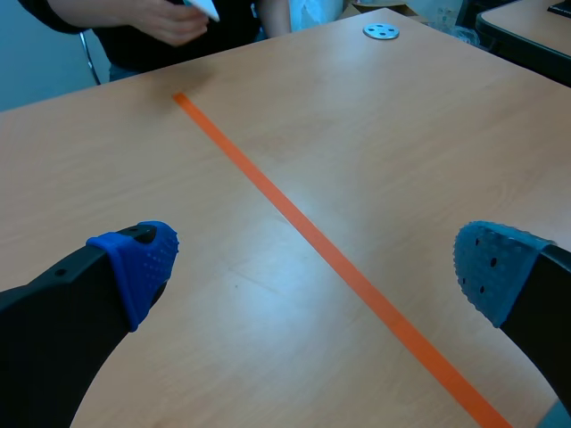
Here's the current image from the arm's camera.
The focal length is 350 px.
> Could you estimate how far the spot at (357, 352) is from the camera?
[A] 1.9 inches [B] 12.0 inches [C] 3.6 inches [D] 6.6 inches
[B]
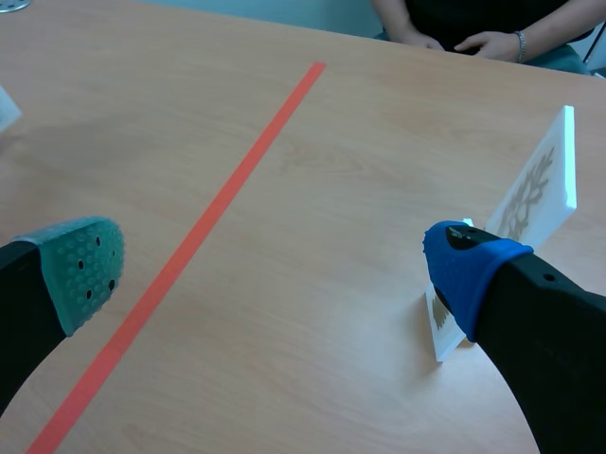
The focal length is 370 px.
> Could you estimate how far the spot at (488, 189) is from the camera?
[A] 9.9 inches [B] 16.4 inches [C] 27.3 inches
[B]
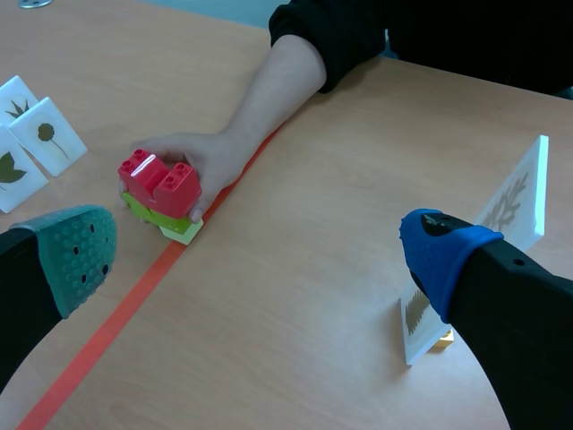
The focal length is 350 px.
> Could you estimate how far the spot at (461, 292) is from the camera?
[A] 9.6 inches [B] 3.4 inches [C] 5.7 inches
[B]
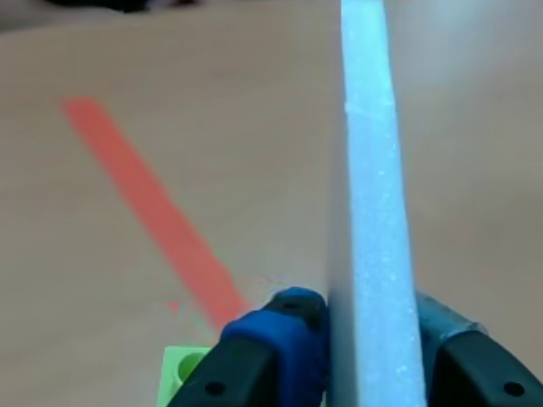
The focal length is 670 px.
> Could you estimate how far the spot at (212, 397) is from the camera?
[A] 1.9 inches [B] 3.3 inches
[B]
